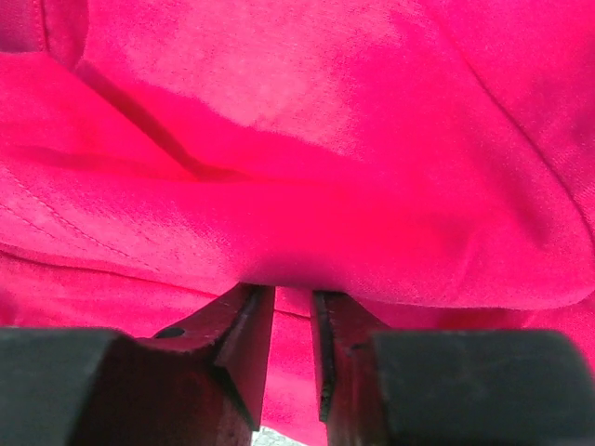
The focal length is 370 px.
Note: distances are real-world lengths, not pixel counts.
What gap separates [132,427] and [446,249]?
98 millimetres

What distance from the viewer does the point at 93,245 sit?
0.371 feet

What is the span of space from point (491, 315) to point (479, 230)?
0.041 meters

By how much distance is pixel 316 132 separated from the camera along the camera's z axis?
0.119 metres

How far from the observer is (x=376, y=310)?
0.145 meters

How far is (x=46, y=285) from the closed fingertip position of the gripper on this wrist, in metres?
0.113

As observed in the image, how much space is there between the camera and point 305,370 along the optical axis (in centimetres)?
16.2

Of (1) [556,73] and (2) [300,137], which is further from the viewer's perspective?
(2) [300,137]

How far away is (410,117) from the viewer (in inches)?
4.32

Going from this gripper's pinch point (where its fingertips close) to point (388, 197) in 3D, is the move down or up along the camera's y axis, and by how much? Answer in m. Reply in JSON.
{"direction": "up", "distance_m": 0.026}

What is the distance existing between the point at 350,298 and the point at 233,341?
0.037 m

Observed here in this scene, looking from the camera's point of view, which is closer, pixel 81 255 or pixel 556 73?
pixel 556 73

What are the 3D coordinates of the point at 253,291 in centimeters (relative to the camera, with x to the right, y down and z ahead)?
(-1.5, 2.1, 10.8)

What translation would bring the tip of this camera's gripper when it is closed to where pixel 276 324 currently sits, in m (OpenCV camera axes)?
(-0.007, 0.027, 0.010)

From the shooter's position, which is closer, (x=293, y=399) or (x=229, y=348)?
(x=229, y=348)

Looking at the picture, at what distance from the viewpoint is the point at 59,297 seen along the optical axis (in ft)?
0.556

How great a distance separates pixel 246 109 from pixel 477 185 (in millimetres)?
79

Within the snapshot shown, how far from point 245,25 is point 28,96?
75 millimetres

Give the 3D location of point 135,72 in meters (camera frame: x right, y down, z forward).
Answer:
(-0.060, -0.052, 0.127)

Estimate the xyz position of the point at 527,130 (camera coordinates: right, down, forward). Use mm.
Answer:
(64, -26, 103)

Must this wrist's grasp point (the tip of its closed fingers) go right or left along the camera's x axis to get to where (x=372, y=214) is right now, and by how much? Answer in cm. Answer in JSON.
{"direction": "right", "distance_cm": 2.7}

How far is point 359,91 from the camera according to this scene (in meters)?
0.111

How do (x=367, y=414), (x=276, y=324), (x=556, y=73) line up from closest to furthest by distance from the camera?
1. (x=367, y=414)
2. (x=556, y=73)
3. (x=276, y=324)

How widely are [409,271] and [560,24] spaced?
0.076 meters

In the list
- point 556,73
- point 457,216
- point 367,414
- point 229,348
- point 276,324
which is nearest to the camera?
point 367,414

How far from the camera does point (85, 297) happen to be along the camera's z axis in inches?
6.63

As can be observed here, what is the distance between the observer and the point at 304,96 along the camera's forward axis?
0.116 meters
